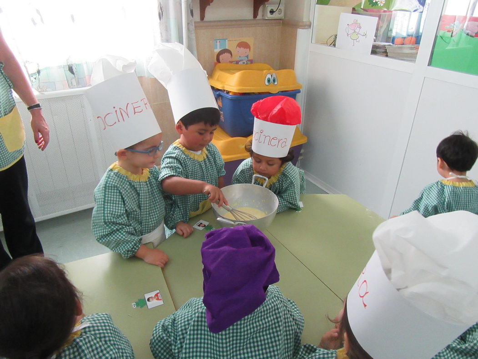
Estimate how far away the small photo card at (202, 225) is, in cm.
113.7
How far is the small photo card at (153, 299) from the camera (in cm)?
83.5
